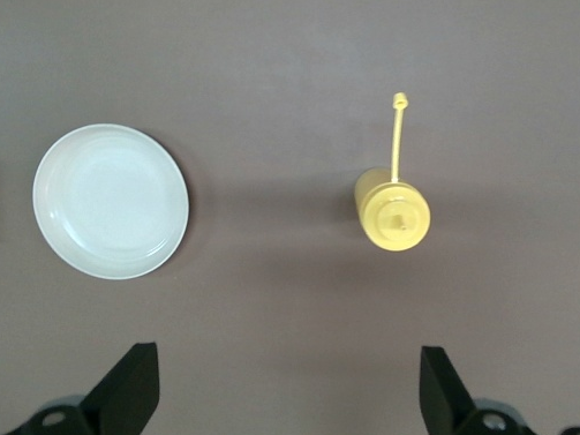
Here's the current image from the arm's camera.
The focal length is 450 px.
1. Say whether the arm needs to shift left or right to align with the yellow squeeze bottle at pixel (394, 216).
For the yellow squeeze bottle at pixel (394, 216), it's right.
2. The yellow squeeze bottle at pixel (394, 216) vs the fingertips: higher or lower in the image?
The yellow squeeze bottle at pixel (394, 216) is higher in the image.
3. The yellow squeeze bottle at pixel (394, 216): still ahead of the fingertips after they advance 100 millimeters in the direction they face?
Yes
